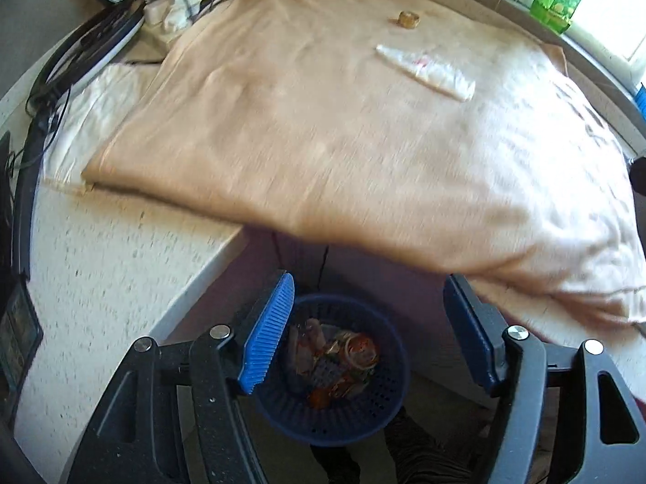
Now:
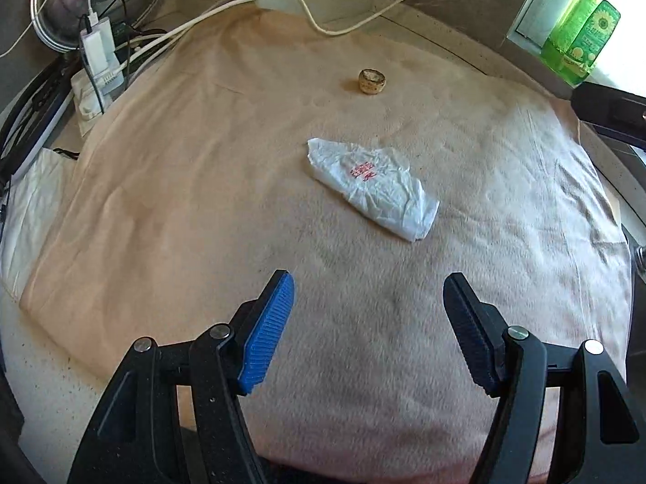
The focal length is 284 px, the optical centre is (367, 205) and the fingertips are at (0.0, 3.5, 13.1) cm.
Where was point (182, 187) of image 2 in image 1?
[285, 64]
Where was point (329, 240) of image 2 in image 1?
[409, 95]
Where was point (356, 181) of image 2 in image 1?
[418, 66]
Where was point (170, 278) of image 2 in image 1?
[288, 113]
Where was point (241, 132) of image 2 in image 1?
[323, 39]
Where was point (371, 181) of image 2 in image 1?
[428, 67]
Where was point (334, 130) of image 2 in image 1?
[391, 43]
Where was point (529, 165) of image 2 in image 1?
[530, 77]
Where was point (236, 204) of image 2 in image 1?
[335, 73]
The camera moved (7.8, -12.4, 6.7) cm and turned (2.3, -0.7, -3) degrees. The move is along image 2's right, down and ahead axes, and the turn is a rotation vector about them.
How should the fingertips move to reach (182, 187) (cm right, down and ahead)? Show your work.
Same point in image 1: (285, 64)
Lens distortion: too large to triangulate
Estimated depth ≈ 19.6 cm
Right of the camera ≈ -15.1 cm
Down from the camera ≈ -1.5 cm
Offset = (right, down, depth) − fingertips = (-15.1, -1.5, 19.6) − (0.0, 3.5, 13.1) = (-15.1, -5.0, 6.5) cm
Is that point where the fingertips would close? no
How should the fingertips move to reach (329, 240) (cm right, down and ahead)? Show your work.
Same point in image 1: (409, 95)
Lens distortion: too large to triangulate
Estimated depth ≈ 20.5 cm
Right of the camera = (x − centre x) × depth / focal length = (329 − 367) × 20.5 / 284 = -2.7 cm
Down from the camera = (y − centre y) × depth / focal length = (240 − 205) × 20.5 / 284 = 2.5 cm
Offset = (right, down, depth) − fingertips = (-2.7, 2.5, 20.5) − (0.0, 3.5, 13.1) = (-2.7, -1.0, 7.4) cm
Is that point where the fingertips would close? no
